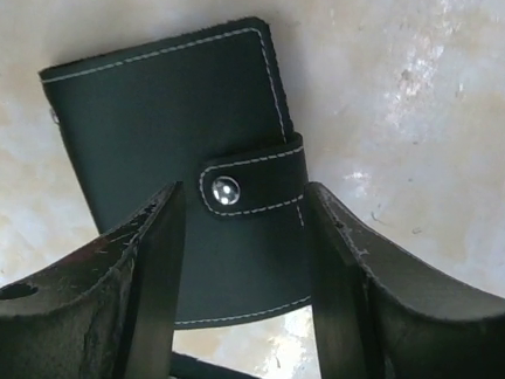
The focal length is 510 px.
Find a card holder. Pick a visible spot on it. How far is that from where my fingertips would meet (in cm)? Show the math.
Where the fingertips would meet: at (244, 191), depth ≈ 14.9 cm
Card holder: at (168, 105), depth ≈ 16.5 cm
Forward = object depth − fingertip depth = 16.5 − 14.9 = 1.6 cm
Right of the fingertips ≈ -2.5 cm
Down from the fingertips ≈ -2.6 cm
Distance = √(forward² + right² + down²) = √(1.6² + (-2.5)² + (-2.6)²) = 3.9 cm
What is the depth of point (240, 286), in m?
0.180
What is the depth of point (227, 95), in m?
0.162
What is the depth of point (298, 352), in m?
0.217
